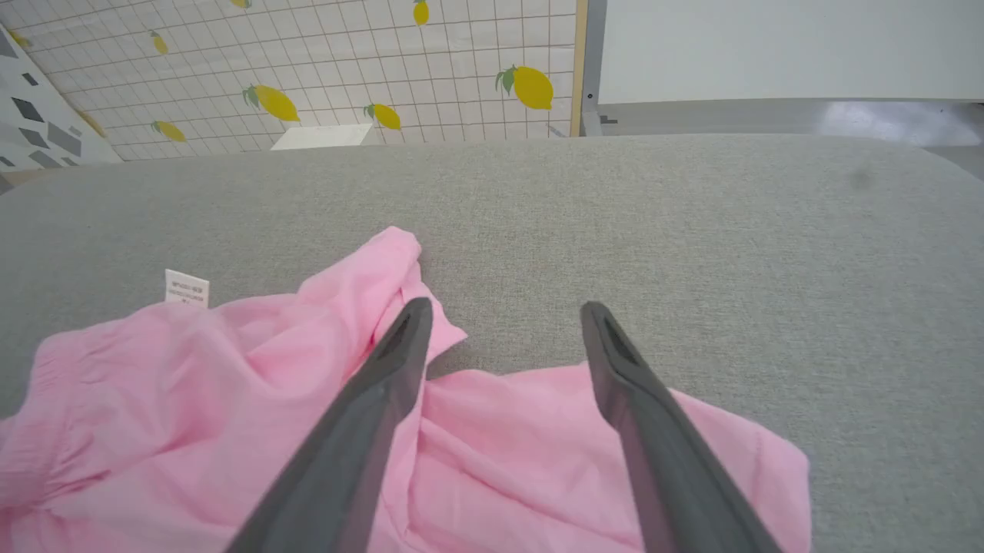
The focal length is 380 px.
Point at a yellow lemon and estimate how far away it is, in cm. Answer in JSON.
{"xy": [257, 94], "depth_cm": 86.4}
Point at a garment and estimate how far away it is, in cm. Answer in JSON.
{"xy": [182, 392], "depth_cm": 15.7}
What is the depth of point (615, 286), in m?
0.227
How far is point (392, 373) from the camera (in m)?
0.083
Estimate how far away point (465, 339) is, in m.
0.212
